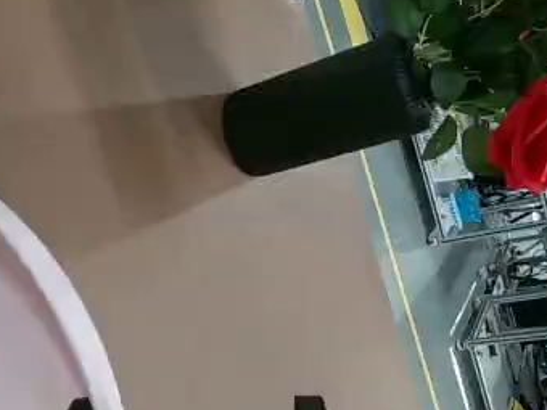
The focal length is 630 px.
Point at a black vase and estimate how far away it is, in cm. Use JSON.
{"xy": [356, 100], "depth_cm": 55.8}
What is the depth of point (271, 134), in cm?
60.8
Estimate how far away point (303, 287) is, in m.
0.704
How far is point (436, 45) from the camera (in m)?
0.552
